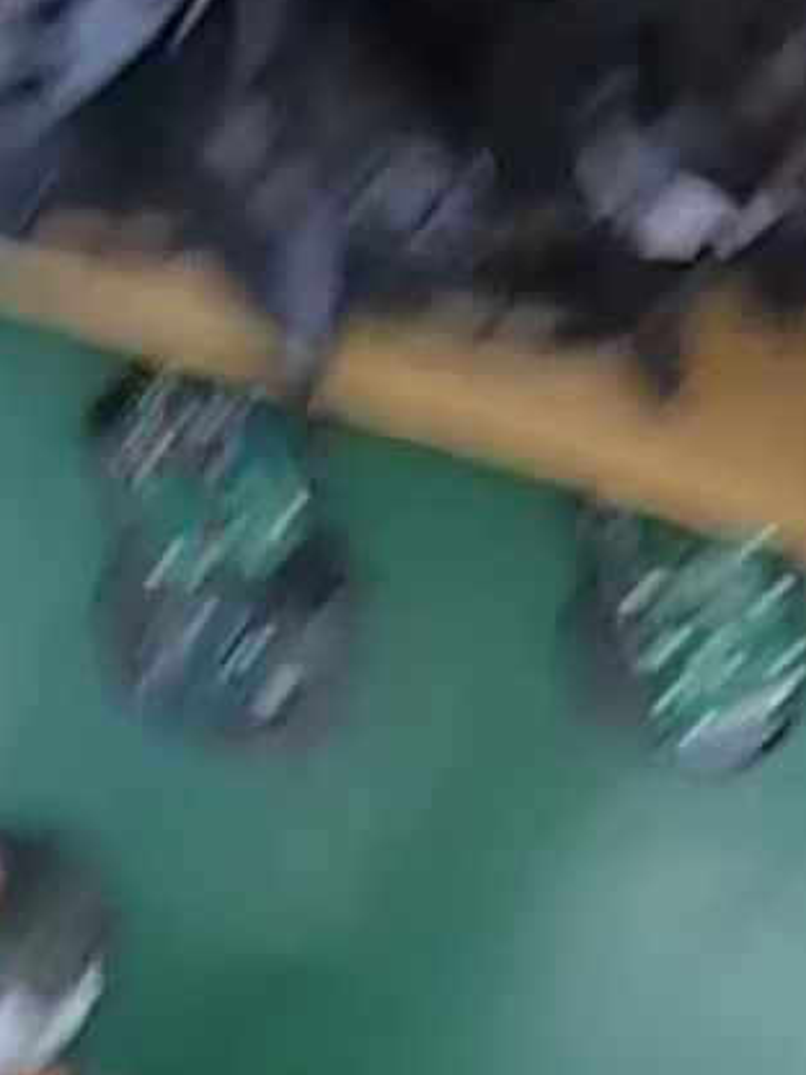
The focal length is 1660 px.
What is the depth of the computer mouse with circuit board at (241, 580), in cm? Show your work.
Edge pixels: (224, 385), (224, 746)
True size ≈ 10.7 cm
Size in pixels = 746 − 385 = 361 px
Depth = focal length × true size ÷ size in pixels = 1660 × 10.7 ÷ 361 = 49.2 cm
